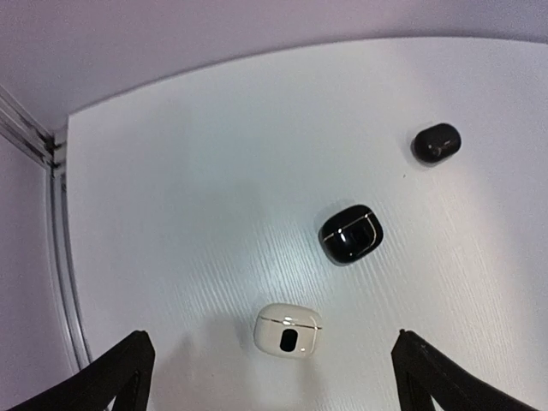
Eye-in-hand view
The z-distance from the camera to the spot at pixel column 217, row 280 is 24.6 cm.
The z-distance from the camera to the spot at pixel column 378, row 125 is 30.5 cm.
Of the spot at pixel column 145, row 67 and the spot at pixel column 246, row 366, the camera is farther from the spot at pixel column 145, row 67.
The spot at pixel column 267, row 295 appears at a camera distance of 24.3 cm.
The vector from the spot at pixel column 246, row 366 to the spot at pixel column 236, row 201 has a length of 14.9 cm.
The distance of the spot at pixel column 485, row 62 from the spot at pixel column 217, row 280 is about 52.5 cm.
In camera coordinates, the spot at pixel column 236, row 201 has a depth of 27.1 cm.
